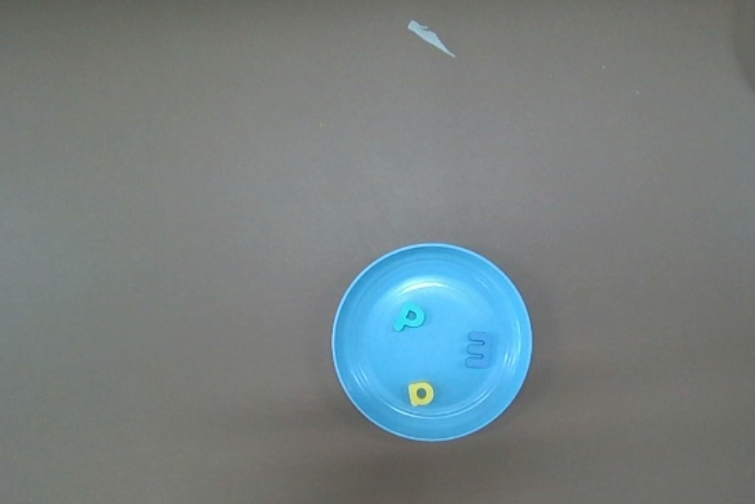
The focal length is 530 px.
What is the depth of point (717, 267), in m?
0.548
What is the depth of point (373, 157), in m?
0.532
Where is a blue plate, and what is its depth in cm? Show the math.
Position in the image: (431, 333)
Endpoints: (333, 342), (531, 342)
Span in pixels = 531 - 333 = 198 px
Real span ≈ 19.6 cm
Distance = focal length * real span / span in pixels = 530 * 19.6 / 198 = 52.5 cm
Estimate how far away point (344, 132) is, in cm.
52.9
